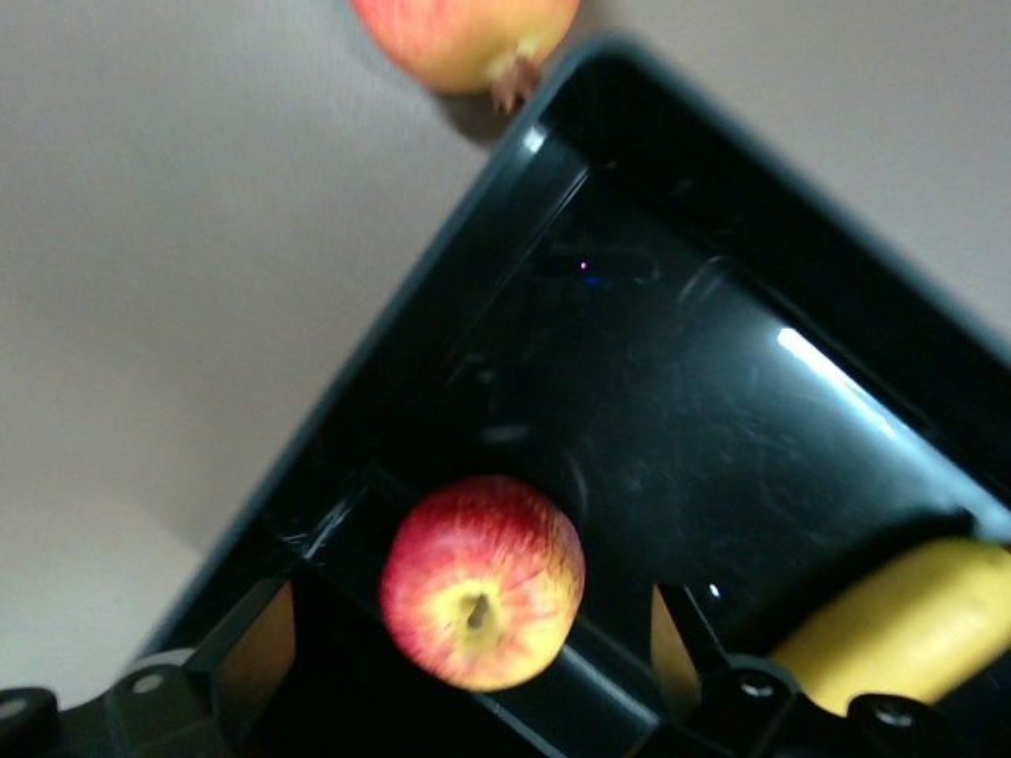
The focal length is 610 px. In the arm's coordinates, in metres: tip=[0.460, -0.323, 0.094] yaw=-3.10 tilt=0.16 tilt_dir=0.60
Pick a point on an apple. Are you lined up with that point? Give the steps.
Apple: pixel (481, 581)
Spot straight below the gripper: (493, 558)
Error right in the picture ≈ -0.004 m
Error up in the picture ≈ -0.008 m
Picture right, in the arm's axes = (cos(yaw), sin(yaw)) = (cos(-3.10), sin(-3.10)) = (-0.999, -0.042)
Picture up, in the arm's axes = (-sin(yaw), cos(yaw)) = (0.042, -0.999)
Move = error right × picture right + error up × picture up = -0.004 × (-0.999, -0.042) + (-0.008) × (0.042, -0.999) = (0.004, 0.008) m
New position = tip + move = (0.460, -0.323) + (0.004, 0.008) = (0.464, -0.315) m
Distance to move = √(0.004² + 0.008²) = 0.009 m
Lined up (within 0.02 m)? 0.009 < 0.02, so yes
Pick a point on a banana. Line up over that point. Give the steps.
Banana: pixel (909, 622)
Spot straight below the gripper: (493, 558)
Error right in the picture ≈ 0.144 m
Error up in the picture ≈ -0.033 m
Picture right, in the arm's axes = (cos(yaw), sin(yaw)) = (cos(-3.10), sin(-3.10)) = (-0.999, -0.042)
Picture up, in the arm's axes = (-sin(yaw), cos(yaw)) = (0.042, -0.999)
Move = error right × picture right + error up × picture up = 0.144 × (-0.999, -0.042) + (-0.033) × (0.042, -0.999) = (-0.145, 0.027) m
New position = tip + move = (0.460, -0.323) + (-0.145, 0.027) = (0.315, -0.296) m
Distance to move = √((-0.145)² + 0.027²) = 0.147 m
Lined up before the move (within 0.02 m)? 0.147 ≥ 0.02, so no
